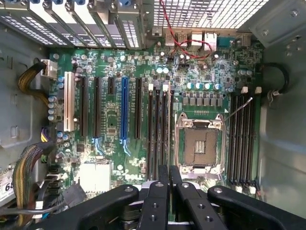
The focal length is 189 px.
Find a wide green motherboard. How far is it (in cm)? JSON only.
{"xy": [107, 103], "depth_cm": 28.1}
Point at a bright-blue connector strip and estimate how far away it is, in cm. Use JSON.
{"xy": [124, 110], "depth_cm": 27.8}
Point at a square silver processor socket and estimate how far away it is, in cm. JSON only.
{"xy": [200, 144], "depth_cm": 28.5}
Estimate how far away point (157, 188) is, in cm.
10.6
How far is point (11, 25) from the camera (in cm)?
20.4
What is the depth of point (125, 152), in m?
0.267
